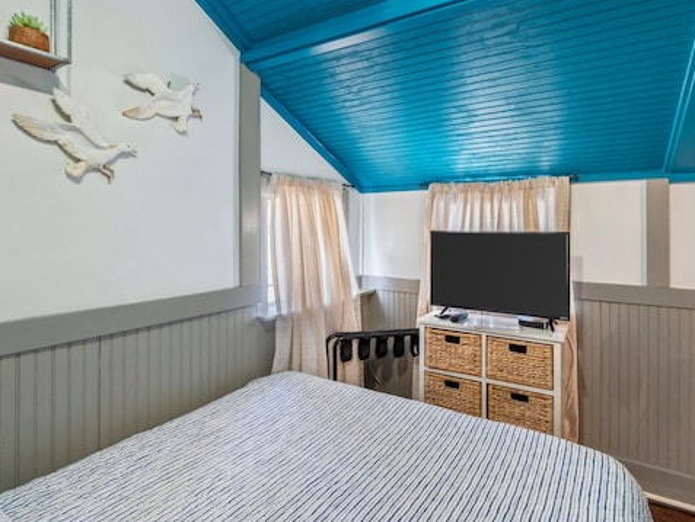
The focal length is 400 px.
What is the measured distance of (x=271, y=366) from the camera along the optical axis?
2350mm

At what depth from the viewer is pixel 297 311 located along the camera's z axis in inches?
92.8

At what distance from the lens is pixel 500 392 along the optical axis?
2.08 metres

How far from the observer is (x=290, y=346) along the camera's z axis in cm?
235

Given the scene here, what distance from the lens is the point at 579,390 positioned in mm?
2261

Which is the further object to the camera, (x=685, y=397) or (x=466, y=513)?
(x=685, y=397)

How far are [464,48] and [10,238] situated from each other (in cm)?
183

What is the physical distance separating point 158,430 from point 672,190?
263cm

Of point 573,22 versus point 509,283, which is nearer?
point 573,22

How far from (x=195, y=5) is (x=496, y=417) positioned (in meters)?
2.54

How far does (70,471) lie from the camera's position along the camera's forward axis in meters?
1.30

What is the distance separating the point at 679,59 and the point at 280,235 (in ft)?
6.67

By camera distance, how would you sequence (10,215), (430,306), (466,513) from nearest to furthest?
(466,513) → (10,215) → (430,306)

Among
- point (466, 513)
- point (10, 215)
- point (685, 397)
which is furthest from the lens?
point (685, 397)

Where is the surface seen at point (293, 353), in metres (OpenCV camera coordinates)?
(-0.30, 0.52, 2.35)

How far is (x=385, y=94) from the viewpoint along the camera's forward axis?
206cm

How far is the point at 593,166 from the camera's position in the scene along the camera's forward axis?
6.92ft

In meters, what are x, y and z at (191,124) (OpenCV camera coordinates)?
(-0.72, -0.64, 1.90)

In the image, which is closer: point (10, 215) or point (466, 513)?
point (466, 513)

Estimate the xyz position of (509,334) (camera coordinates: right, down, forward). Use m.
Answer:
(0.86, 0.38, 2.03)

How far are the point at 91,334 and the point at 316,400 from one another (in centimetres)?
89

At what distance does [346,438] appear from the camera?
1428mm

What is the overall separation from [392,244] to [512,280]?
1.03m
